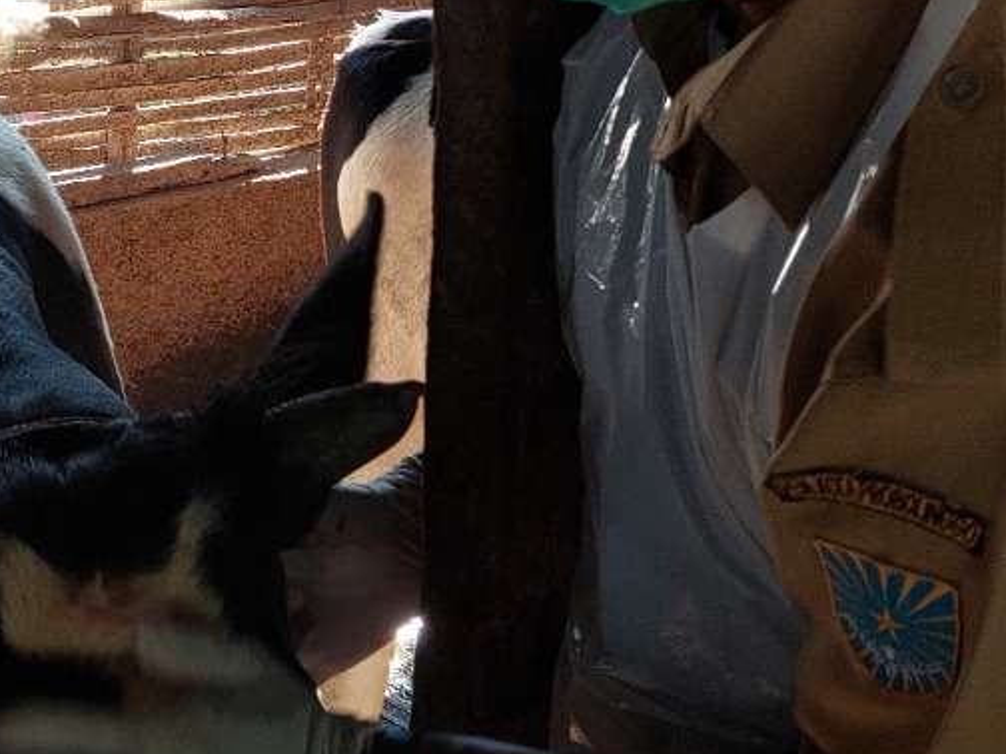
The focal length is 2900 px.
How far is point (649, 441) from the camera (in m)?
1.560
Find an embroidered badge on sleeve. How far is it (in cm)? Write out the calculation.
Position in the image: (895, 621)
Edges: (815, 541), (953, 685)
Span in the image = sqrt((953 - 815)^2 + (685 - 541)^2) = 199 px
Physical span: about 9.0 cm
Depth = focal length * physical span / span in the image = 2900 * 9.0 / 199 = 131.2 cm
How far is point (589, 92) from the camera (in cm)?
162.8
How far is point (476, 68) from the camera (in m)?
1.644
